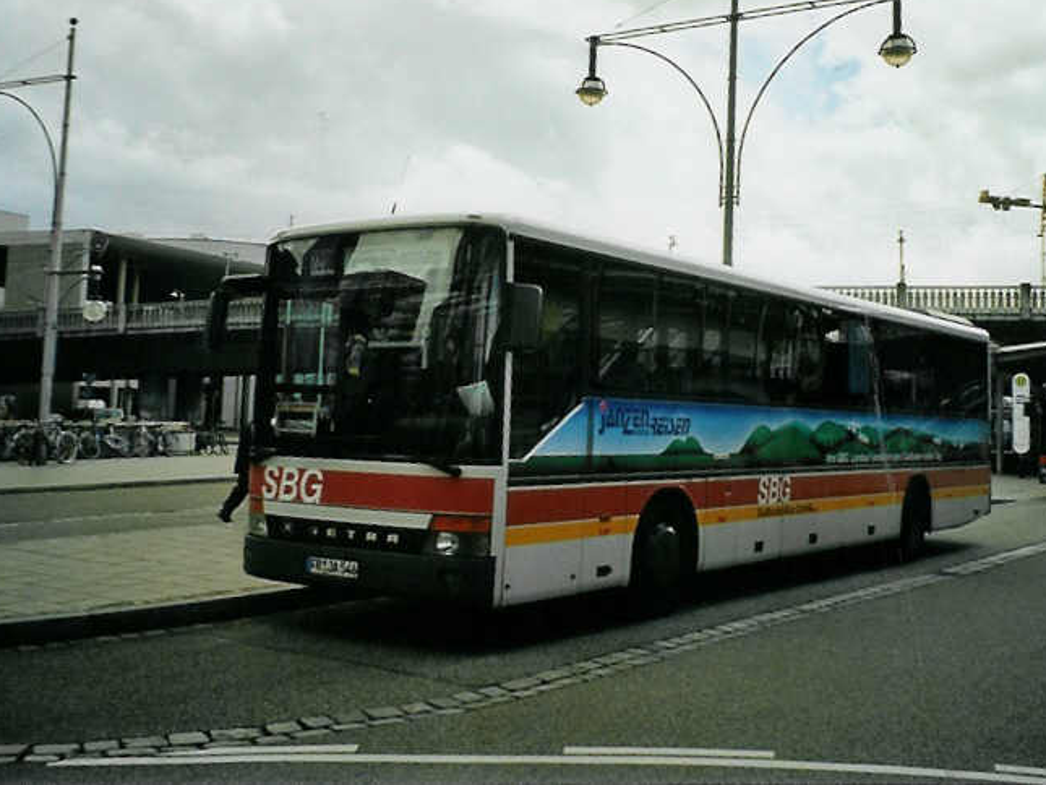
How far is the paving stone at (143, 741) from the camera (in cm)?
557.4
